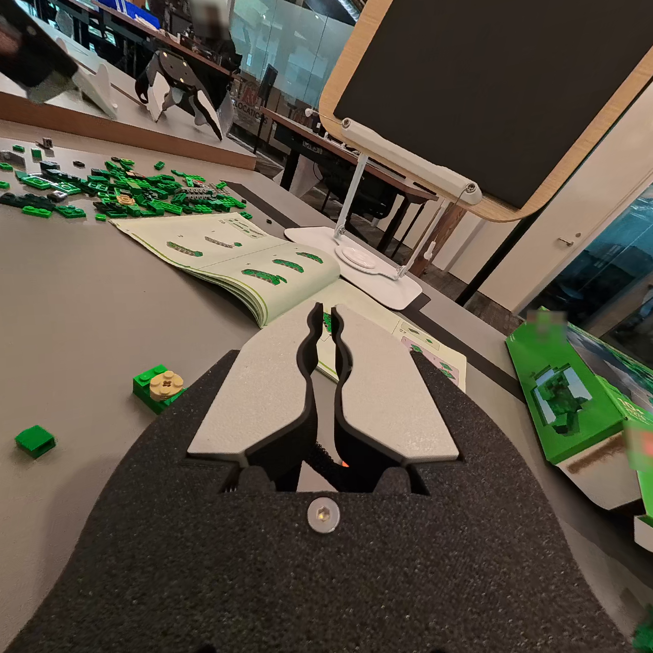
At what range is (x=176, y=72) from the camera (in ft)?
1.781

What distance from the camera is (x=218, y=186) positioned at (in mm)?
455

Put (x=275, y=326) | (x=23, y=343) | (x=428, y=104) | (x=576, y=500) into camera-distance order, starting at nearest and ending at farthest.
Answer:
1. (x=275, y=326)
2. (x=23, y=343)
3. (x=576, y=500)
4. (x=428, y=104)

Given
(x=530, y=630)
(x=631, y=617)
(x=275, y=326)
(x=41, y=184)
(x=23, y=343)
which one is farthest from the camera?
(x=41, y=184)

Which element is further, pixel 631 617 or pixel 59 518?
pixel 631 617

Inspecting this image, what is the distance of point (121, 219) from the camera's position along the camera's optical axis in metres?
0.279

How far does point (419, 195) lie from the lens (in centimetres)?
170.4

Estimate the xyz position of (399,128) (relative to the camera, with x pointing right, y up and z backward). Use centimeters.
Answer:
(9.6, 26.0, -35.9)

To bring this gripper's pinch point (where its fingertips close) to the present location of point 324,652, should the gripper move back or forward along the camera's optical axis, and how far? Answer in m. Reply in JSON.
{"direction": "back", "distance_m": 0.107}

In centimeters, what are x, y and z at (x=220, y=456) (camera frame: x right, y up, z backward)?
(-2.4, -3.0, -6.3)

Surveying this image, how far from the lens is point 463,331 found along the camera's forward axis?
0.430 meters

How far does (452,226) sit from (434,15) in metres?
2.161

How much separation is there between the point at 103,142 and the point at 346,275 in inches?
16.72

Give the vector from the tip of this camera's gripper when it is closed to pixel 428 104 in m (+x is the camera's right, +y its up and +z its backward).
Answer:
(0.128, 0.270, -0.201)

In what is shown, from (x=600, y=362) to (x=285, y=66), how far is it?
5.497 m

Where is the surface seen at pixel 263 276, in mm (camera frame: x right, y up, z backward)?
(-60, 47, -259)

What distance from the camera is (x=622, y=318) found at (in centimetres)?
278.4

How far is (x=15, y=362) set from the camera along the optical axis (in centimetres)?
14.3

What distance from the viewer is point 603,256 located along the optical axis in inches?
109.46

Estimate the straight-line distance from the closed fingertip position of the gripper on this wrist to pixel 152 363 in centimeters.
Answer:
12.0

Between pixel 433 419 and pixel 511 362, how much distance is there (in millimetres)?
422

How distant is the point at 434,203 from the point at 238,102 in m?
3.924

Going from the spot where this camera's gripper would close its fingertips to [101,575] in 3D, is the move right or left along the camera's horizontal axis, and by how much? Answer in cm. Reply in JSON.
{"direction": "left", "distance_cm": 3.7}

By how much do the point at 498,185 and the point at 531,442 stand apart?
0.286m

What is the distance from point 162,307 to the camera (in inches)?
8.42

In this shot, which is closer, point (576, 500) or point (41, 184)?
point (576, 500)

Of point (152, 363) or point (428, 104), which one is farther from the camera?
point (428, 104)
